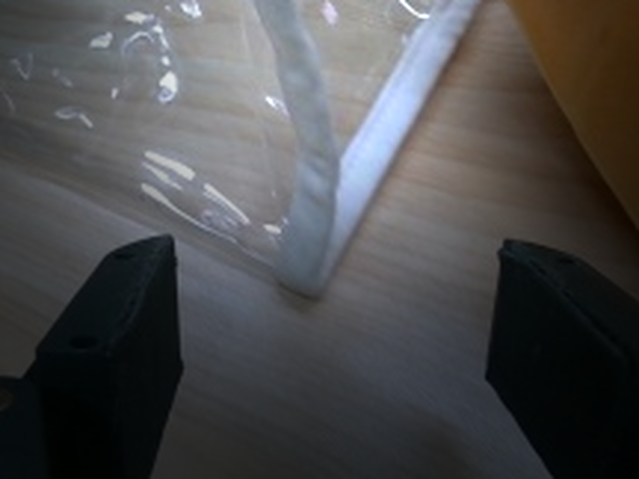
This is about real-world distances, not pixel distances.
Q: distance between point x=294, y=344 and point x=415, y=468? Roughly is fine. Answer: 3 cm
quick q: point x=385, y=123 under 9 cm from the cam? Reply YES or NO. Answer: NO
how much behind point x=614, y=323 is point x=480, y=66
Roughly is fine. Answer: 11 cm
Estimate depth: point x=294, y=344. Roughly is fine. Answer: 13 cm
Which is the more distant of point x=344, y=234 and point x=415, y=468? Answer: point x=344, y=234
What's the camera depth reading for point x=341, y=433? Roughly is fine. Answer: 12 cm
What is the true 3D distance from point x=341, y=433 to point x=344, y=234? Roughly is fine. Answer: 5 cm
